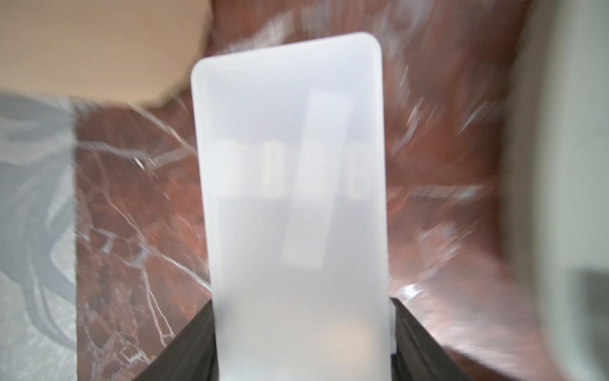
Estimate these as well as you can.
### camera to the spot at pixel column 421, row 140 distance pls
16cm

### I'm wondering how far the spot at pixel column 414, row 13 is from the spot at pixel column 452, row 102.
7cm

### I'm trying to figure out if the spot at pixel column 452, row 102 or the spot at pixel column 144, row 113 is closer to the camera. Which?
The spot at pixel column 452, row 102

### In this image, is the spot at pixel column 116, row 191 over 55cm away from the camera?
Nope

